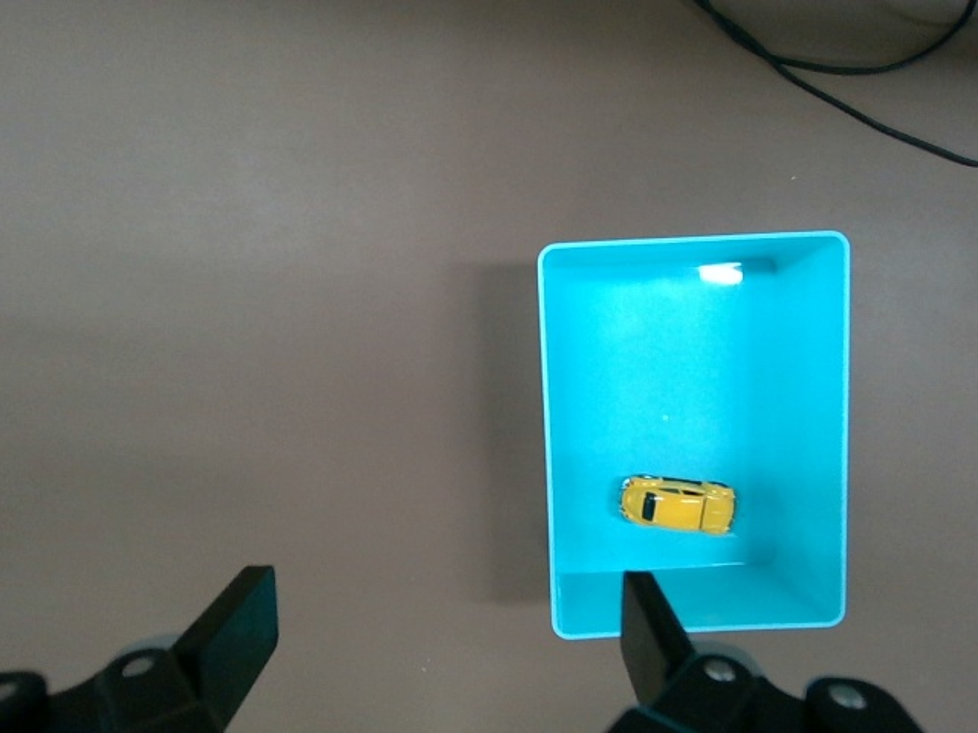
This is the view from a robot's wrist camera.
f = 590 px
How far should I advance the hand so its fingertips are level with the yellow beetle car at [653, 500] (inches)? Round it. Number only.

14

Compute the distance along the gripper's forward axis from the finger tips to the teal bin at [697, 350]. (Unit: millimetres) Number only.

390

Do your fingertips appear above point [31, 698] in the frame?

yes

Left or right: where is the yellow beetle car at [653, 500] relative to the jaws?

right

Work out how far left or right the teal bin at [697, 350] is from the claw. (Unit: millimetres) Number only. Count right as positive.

205

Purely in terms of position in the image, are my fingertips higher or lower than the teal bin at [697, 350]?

lower

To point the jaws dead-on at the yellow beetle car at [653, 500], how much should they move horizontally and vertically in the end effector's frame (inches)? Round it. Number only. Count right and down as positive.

[6, 4]

